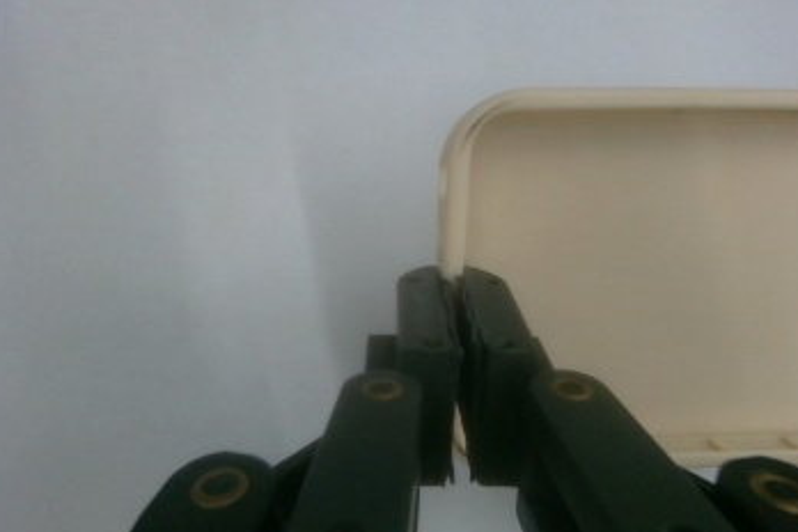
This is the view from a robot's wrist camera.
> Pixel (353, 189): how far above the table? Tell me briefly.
Measured up from the table, pixel (353, 189) is at 0 mm.
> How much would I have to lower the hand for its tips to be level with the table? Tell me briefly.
The tool tip's height over the table is 54 mm.
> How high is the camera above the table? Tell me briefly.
The lens's height over the table is 161 mm.
